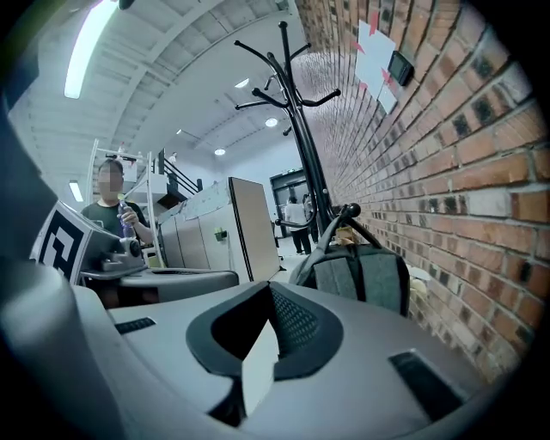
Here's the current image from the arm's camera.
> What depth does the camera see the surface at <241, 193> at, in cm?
191.5 centimetres
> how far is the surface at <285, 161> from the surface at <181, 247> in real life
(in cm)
465.4 centimetres
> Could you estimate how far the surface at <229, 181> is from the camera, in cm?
177.6 centimetres
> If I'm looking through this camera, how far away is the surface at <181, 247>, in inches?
92.4 inches
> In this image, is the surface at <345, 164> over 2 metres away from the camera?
no
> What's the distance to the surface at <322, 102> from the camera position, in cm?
27.3 centimetres
